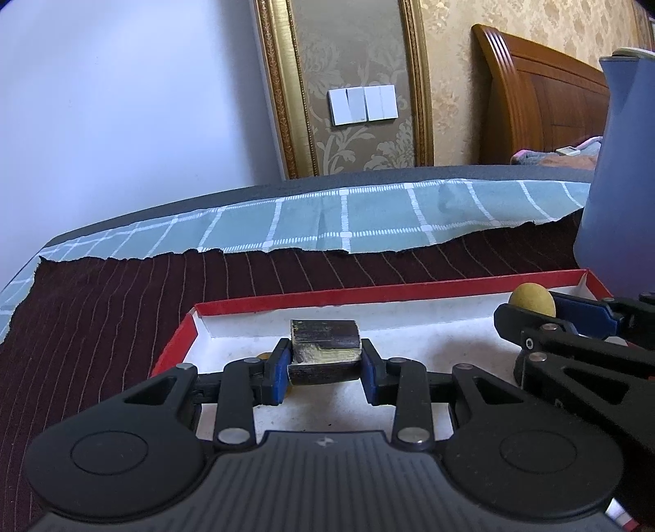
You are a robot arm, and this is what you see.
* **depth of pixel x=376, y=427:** 0.16 m
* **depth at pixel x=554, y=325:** 0.10 m
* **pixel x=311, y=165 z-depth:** 0.70 m
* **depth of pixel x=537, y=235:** 0.28 m
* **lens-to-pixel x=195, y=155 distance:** 0.71 m
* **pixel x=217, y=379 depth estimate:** 0.10 m
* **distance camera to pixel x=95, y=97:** 0.53 m
